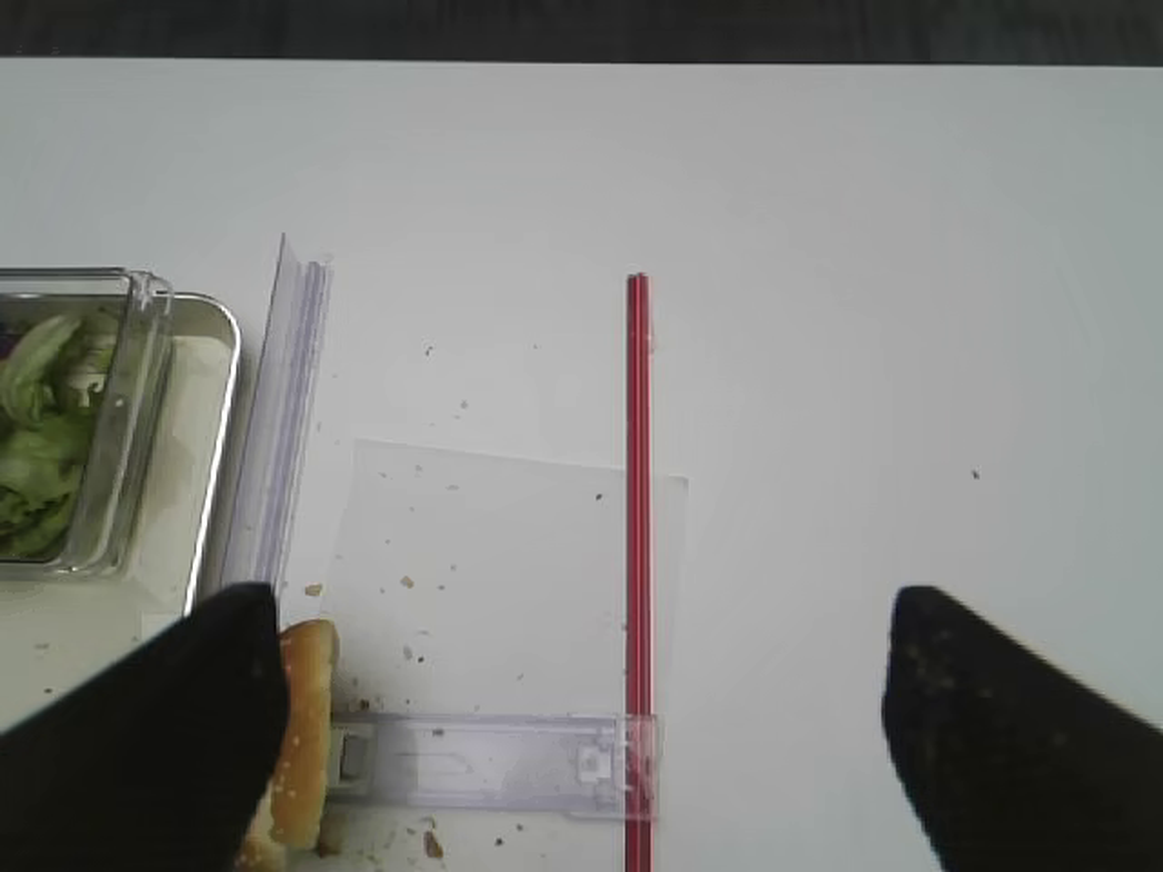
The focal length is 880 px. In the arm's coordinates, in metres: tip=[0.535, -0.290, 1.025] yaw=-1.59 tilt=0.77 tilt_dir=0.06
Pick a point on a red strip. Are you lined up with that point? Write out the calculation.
Red strip: pixel (640, 640)
Going straight down, the gripper lands at: (630, 735)
Gap right in the image ≈ 0.005 m
Gap up in the image ≈ 0.038 m
Image right, in the arm's axes = (cos(yaw), sin(yaw)) = (cos(-1.59), sin(-1.59)) = (-0.019, -1.000)
Image up, in the arm's axes = (-sin(yaw), cos(yaw)) = (1.000, -0.019)
Move = gap right × image right + gap up × image up = 0.005 × (-0.019, -1.000) + 0.038 × (1.000, -0.019) = (0.038, -0.006) m
Goal = tip + move = (0.535, -0.290) + (0.038, -0.006) = (0.573, -0.296) m
Length of the move = √(0.038² + (-0.006)²) = 0.038 m
Lined up (within 0.02 m)? 0.038 ≥ 0.02, so no
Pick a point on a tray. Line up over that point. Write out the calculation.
Tray: pixel (66, 627)
Going straight down, the gripper lands at: (630, 735)
Gap right in the image ≈ -0.242 m
Gap up in the image ≈ 0.043 m
Image right, in the arm's axes = (cos(yaw), sin(yaw)) = (cos(-1.59), sin(-1.59)) = (-0.019, -1.000)
Image up, in the arm's axes = (-sin(yaw), cos(yaw)) = (1.000, -0.019)
Move = gap right × image right + gap up × image up = -0.242 × (-0.019, -1.000) + 0.043 × (1.000, -0.019) = (0.048, 0.241) m
Goal = tip + move = (0.535, -0.290) + (0.048, 0.241) = (0.583, -0.049) m
Length of the move = √(0.048² + 0.241²) = 0.246 m
Lined up before moving (within 0.02 m)? 0.246 ≥ 0.02, so no
